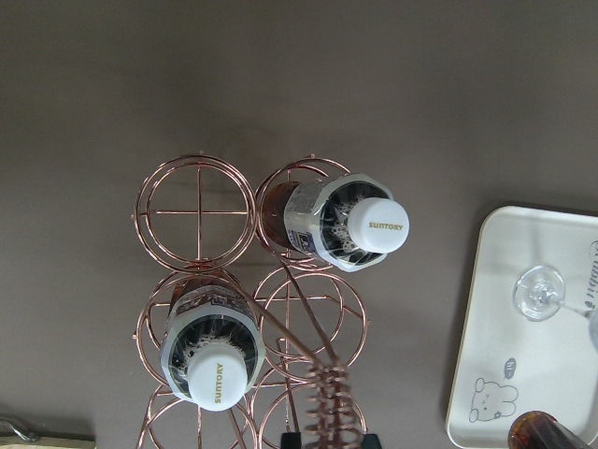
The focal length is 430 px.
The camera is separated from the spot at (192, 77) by 452 millimetres.
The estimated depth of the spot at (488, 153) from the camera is 514 millimetres.
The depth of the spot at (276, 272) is 493 millimetres.
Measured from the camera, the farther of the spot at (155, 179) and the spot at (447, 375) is the spot at (447, 375).
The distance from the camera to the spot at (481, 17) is 492 millimetres.
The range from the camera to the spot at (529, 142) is 521 millimetres.
